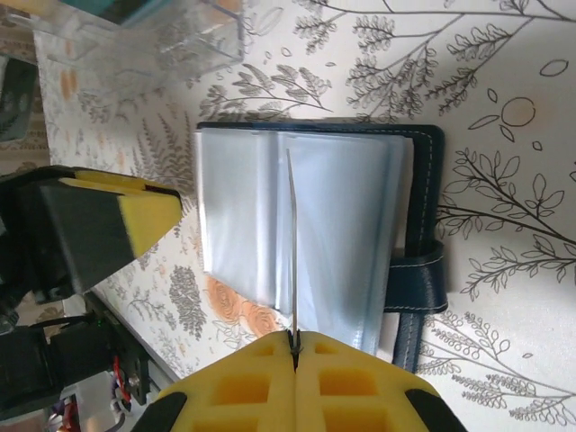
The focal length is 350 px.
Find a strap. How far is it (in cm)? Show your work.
Position in the image: (417, 279)
Edges: (389, 277), (444, 277)
Span in pixels = 444 - 389 = 55 px
True span ~ 1.9 cm
Distance = focal length * true span / span in pixels = 350 * 1.9 / 55 = 12.1 cm
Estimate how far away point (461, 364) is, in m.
0.131
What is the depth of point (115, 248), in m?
0.184
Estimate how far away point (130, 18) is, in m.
0.209
